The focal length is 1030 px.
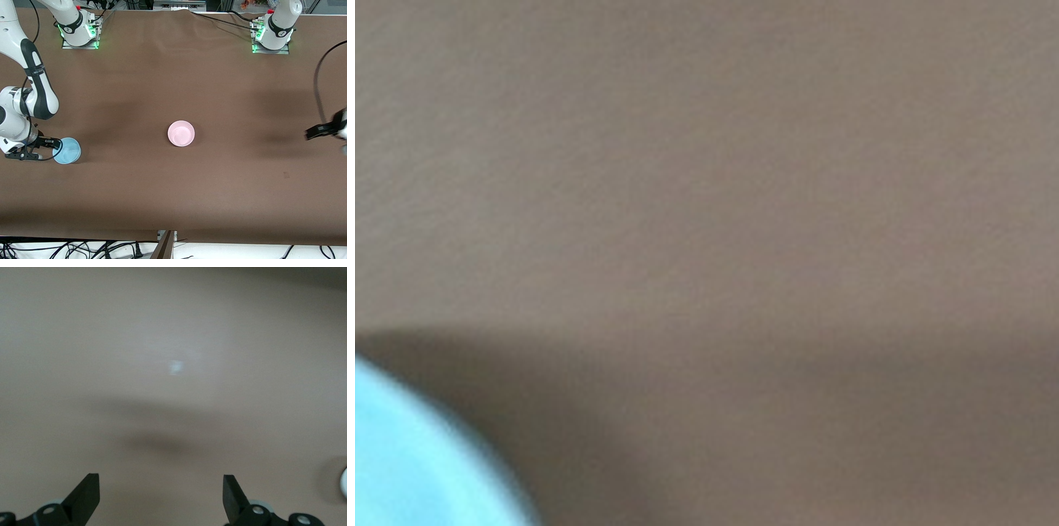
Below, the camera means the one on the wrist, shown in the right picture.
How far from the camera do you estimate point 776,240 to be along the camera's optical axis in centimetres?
18.9

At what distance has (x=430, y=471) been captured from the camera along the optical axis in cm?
18.8

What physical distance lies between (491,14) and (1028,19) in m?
0.096

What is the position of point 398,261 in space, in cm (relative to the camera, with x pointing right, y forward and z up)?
(-5.5, 19.3, 0.0)

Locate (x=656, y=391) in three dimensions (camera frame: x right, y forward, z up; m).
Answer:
(-0.009, 0.190, -0.024)

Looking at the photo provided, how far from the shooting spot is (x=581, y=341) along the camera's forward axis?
7.50 inches

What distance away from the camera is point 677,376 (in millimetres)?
189

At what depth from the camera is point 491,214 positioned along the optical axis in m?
0.192

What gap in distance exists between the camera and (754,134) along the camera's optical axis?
0.622 ft

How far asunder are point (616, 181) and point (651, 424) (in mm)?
44

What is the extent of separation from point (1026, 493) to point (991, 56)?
81mm

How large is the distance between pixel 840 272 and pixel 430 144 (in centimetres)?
7.7

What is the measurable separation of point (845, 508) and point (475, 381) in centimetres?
7.2

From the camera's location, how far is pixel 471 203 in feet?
0.632

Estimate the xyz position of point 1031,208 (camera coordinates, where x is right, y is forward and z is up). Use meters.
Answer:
(0.060, 0.186, 0.010)

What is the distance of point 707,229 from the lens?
0.190 meters

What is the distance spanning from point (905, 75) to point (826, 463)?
7.2 centimetres

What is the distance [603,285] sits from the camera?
0.625 ft
